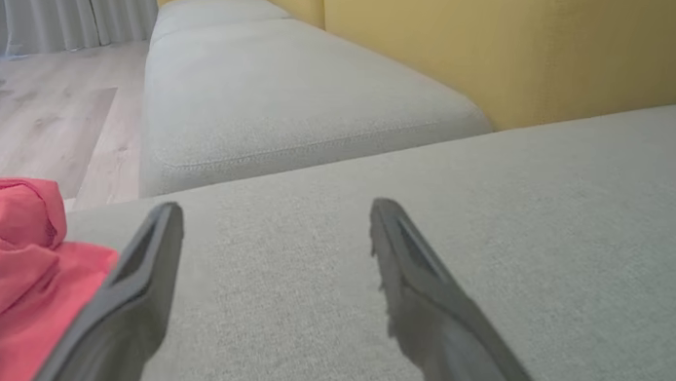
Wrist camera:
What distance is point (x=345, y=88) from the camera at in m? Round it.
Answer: 0.82 meters
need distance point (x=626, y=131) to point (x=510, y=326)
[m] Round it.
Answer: 0.38 meters
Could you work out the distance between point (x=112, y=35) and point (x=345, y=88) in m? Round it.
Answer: 3.32 meters
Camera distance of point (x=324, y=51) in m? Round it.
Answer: 1.06 meters
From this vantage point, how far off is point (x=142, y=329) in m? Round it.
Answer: 0.08 meters
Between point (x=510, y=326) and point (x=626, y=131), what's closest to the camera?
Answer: Point (x=510, y=326)
